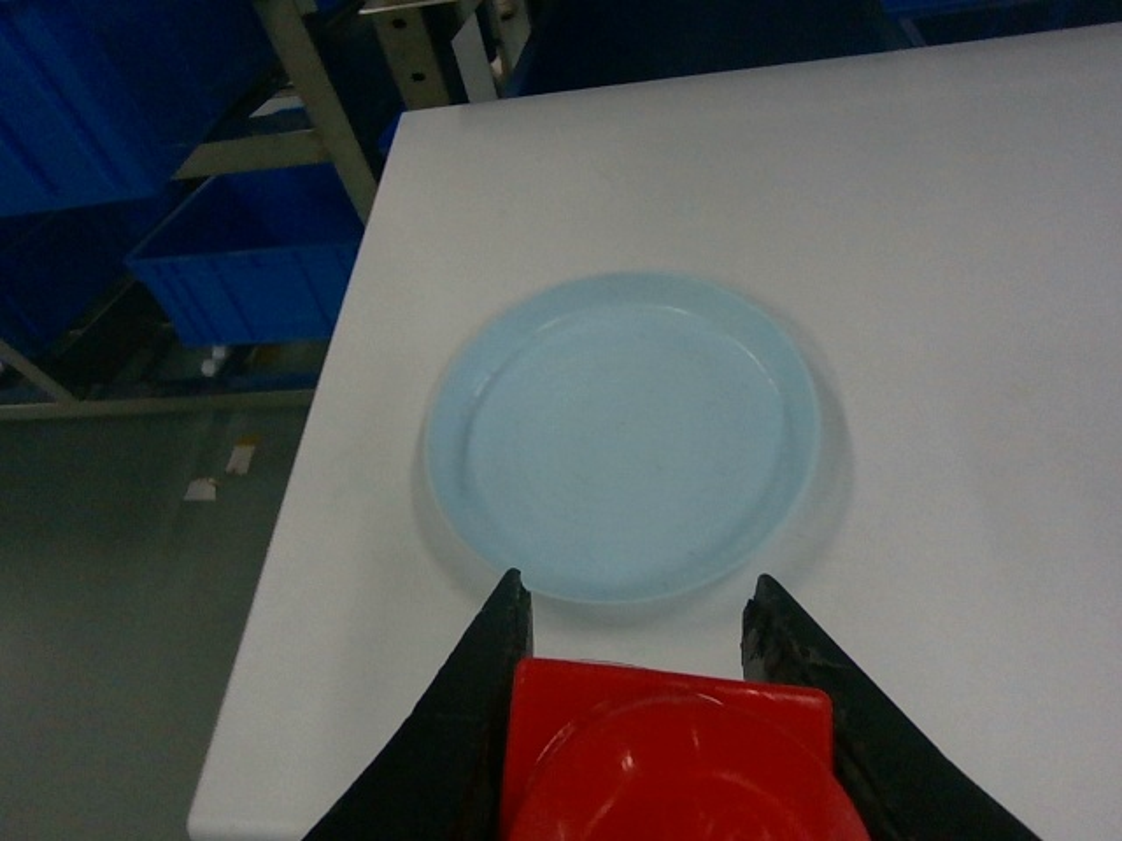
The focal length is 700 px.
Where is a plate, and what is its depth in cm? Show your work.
Pixel: (623, 430)
Edge pixels: (426, 438), (817, 438)
Span in pixels = 817 - 426 = 391 px
Physical span ~ 18.3 cm
Depth = focal length * physical span / span in pixels = 700 * 18.3 / 391 = 32.8 cm
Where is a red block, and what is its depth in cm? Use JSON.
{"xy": [677, 756], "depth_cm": 6.2}
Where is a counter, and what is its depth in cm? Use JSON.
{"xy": [982, 230], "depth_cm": 38.2}
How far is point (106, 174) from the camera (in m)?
0.625
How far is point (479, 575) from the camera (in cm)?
30.4
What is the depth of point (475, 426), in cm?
35.1
